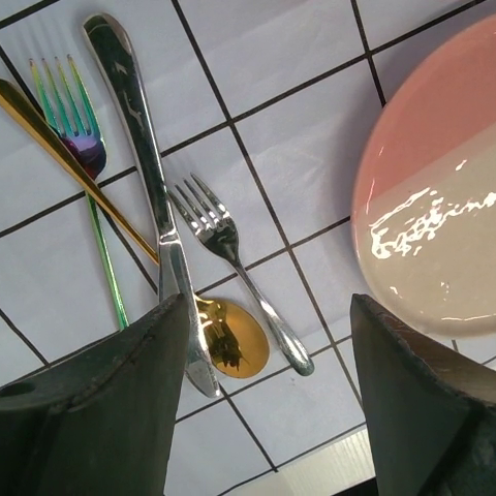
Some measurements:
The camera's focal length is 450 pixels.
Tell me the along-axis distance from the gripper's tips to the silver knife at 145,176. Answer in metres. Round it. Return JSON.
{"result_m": 0.10}

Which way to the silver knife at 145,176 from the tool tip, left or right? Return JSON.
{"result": "left"}

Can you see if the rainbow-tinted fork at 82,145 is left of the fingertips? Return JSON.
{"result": true}

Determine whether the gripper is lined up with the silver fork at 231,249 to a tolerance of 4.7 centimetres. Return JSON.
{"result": false}

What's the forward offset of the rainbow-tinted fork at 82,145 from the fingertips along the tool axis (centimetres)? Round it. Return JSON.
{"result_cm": 10}

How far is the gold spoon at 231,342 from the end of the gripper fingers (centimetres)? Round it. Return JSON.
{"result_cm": 15}

